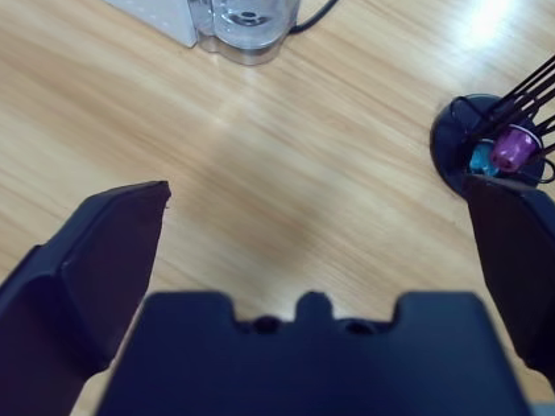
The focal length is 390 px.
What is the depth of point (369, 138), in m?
0.359
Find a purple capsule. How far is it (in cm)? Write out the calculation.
Position in the image: (516, 145)
Opposite edges: (500, 135), (526, 161)
Apparent span = sqrt((526 - 500)^2 + (161 - 135)^2) = 37 px
Actual span ≈ 2.7 cm
Distance = focal length * actual span / apparent span = 390 * 2.7 / 37 = 28.5 cm
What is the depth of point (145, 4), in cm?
32.1
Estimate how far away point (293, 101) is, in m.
0.357
